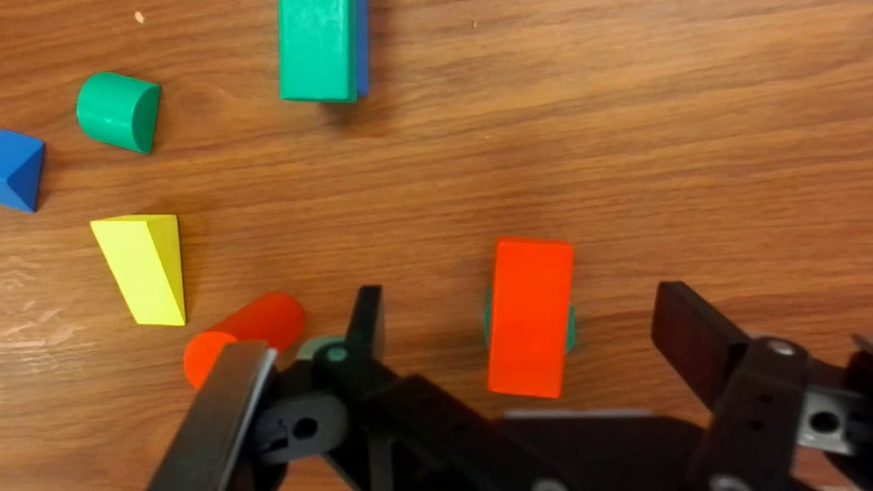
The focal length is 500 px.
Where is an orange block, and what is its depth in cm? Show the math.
Position in the image: (530, 317)
Opposite edges: (523, 394), (535, 240)
Span in pixels = sqrt((535 - 523)^2 + (394 - 240)^2) = 154 px
True span ≈ 6.1 cm
Depth = focal length * true span / span in pixels = 500 * 6.1 / 154 = 19.8 cm
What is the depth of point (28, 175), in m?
0.26
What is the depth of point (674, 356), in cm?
14.9
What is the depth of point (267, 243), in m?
0.26
